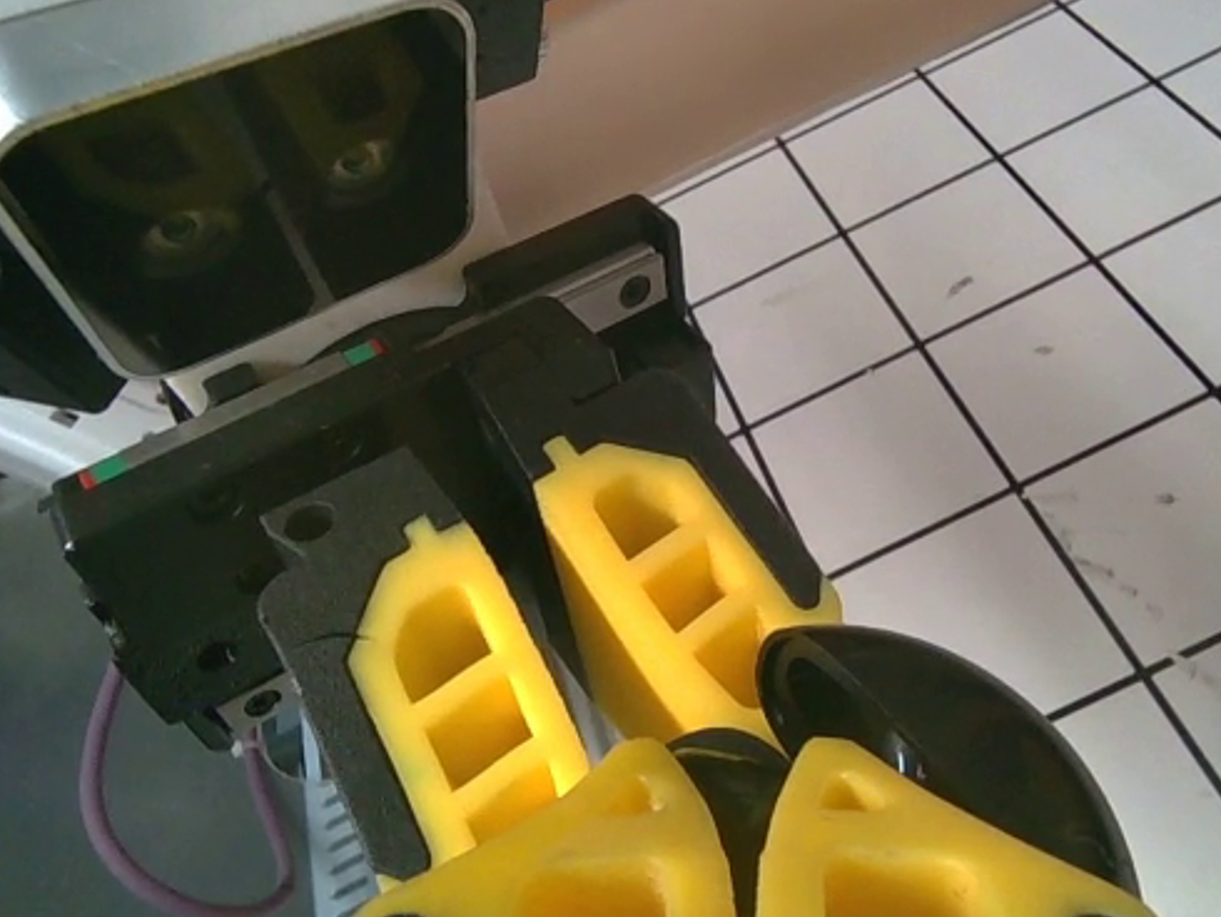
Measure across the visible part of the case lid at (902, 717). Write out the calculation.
Actual size: about 3.8 cm
Edges: (760, 661), (1105, 797)
Size in pixels = sqrt((1105 - 760)^2 + (797 - 661)^2) = 371 px
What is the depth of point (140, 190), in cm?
8.1
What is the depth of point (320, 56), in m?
0.080
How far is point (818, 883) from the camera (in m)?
0.068
